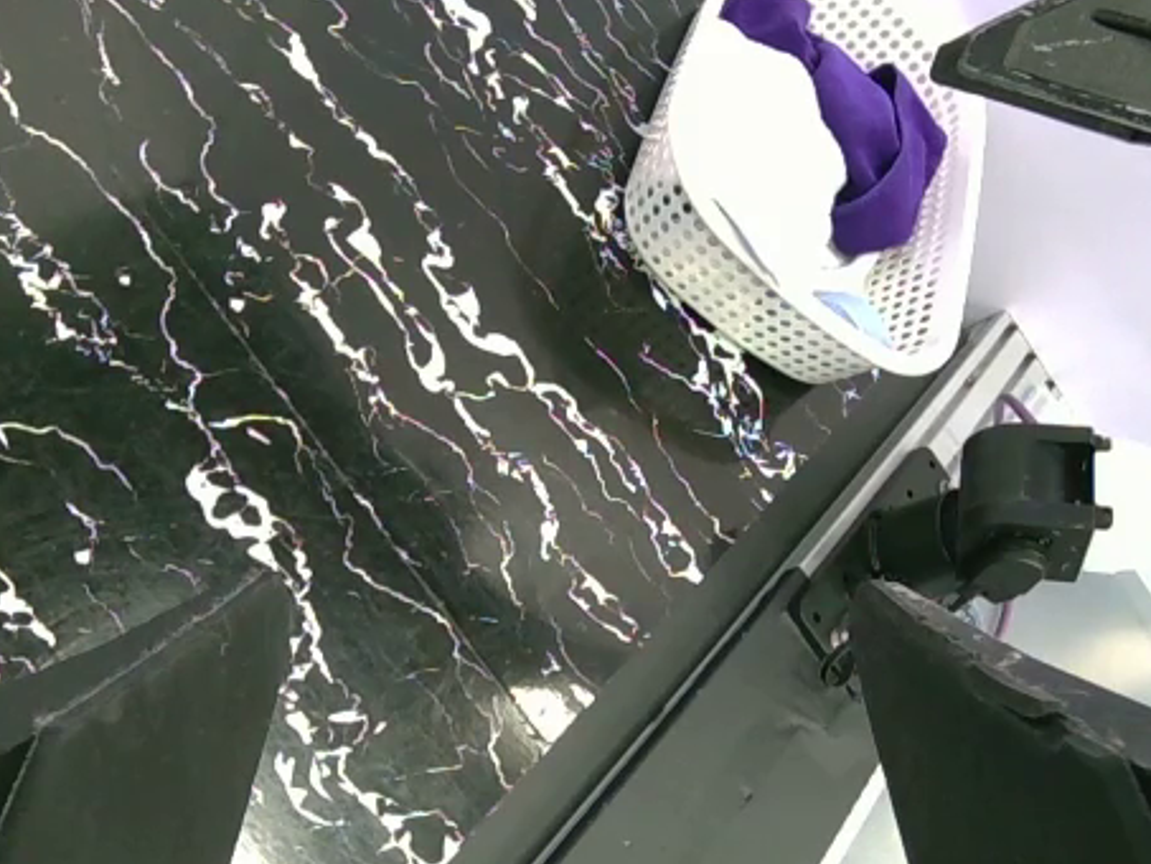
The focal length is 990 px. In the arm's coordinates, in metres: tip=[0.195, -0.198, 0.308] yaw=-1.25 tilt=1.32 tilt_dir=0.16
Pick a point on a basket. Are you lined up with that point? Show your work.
Basket: at (684, 235)
Spot straight below the gripper: (155, 776)
Offset right in the picture ≈ 0.223 m
Offset up in the picture ≈ 0.305 m
Picture right, in the arm's axes = (cos(yaw), sin(yaw)) = (cos(-1.25), sin(-1.25)) = (0.315, -0.949)
Picture up, in the arm's axes = (-sin(yaw), cos(yaw)) = (0.949, 0.315)
Move = offset right * picture right + offset up * picture up = 0.223 * (0.315, -0.949) + 0.305 * (0.949, 0.315) = (0.360, -0.116) m
Target = tip + move = (0.195, -0.198) + (0.360, -0.116) = (0.555, -0.314) m
Distance to move = sqrt(0.360^2 + (-0.116)^2) = 0.378 m
Lined up (within 0.02 m)? 0.378 >= 0.02, so no
